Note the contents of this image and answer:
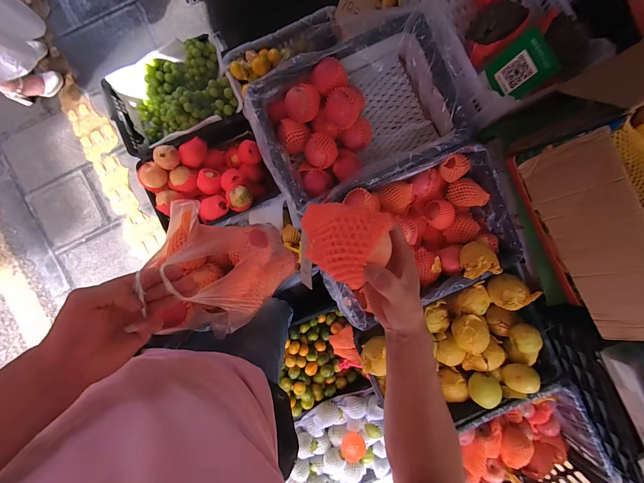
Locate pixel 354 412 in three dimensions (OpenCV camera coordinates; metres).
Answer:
(0.115, 0.610, 0.993)

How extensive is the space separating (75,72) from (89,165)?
42.9cm

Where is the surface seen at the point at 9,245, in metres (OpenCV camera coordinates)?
(-1.611, 0.022, 1.433)

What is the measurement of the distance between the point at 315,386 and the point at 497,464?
0.605 meters

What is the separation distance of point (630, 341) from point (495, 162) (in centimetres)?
51.5

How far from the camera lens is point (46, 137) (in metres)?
1.290

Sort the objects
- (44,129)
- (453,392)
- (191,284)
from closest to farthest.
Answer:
(191,284), (453,392), (44,129)

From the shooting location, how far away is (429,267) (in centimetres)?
77.1

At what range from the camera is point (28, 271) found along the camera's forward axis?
143.0 cm

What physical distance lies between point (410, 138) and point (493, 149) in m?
0.240

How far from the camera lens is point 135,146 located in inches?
42.51

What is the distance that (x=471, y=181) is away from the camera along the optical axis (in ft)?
2.609

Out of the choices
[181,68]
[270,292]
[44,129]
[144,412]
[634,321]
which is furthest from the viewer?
[44,129]

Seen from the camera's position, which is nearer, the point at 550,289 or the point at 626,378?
the point at 626,378

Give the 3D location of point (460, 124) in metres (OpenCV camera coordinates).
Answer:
(0.365, -0.308, 0.733)

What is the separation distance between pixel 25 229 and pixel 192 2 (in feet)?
4.424

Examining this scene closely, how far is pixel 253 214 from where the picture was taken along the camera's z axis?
1101 millimetres

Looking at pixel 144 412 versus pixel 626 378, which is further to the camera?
pixel 626 378

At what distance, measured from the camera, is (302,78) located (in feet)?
2.307

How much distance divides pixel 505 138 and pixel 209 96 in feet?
3.316

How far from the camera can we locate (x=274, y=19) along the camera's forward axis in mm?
1260

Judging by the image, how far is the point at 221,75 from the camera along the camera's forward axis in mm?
1076
